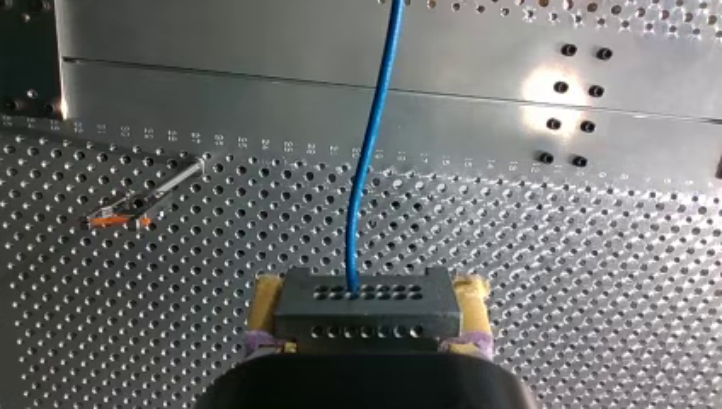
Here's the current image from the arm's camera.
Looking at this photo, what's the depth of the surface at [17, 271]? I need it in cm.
47.9

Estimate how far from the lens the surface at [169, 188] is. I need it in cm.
38.3

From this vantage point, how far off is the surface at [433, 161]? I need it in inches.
17.9

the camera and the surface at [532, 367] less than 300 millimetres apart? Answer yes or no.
no

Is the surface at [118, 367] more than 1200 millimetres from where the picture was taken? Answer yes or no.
no

